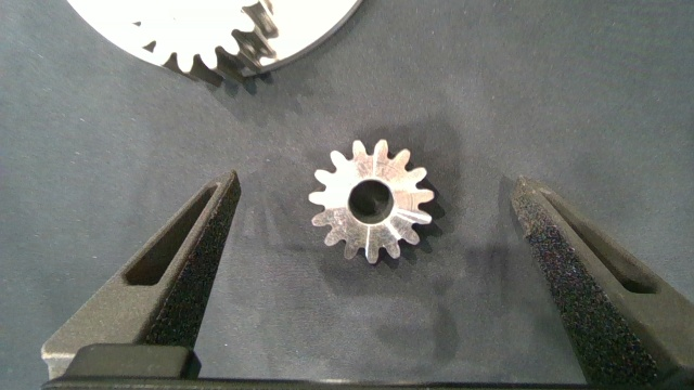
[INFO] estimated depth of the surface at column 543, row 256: 10.5 cm.
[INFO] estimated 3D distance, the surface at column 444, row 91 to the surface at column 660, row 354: 10.4 cm.
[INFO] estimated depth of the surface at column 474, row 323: 14.9 cm.
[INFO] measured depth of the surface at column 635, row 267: 8.3 cm.
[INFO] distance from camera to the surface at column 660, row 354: 6.4 cm.
